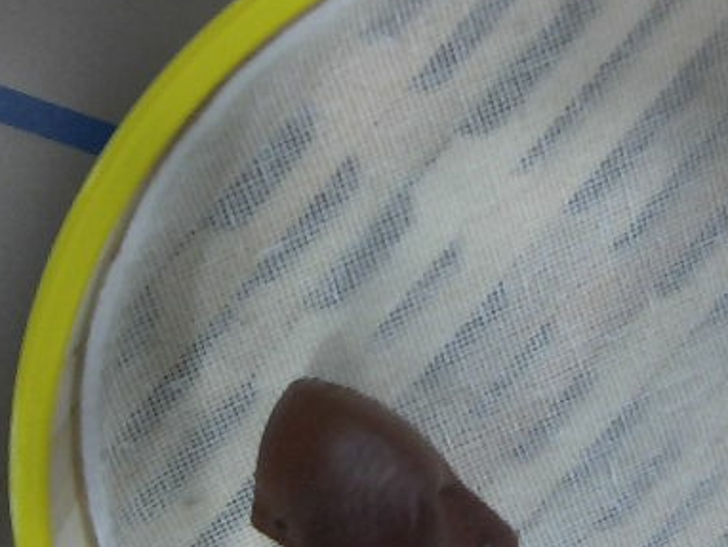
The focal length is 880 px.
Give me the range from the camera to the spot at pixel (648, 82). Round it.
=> Roughly 18 cm from the viewpoint.
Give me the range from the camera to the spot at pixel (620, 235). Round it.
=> Roughly 19 cm from the viewpoint.
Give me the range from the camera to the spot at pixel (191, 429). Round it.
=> Roughly 19 cm from the viewpoint.
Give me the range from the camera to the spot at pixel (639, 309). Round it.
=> Roughly 19 cm from the viewpoint.
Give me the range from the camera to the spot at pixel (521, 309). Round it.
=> Roughly 19 cm from the viewpoint.
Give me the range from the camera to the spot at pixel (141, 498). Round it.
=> Roughly 18 cm from the viewpoint.
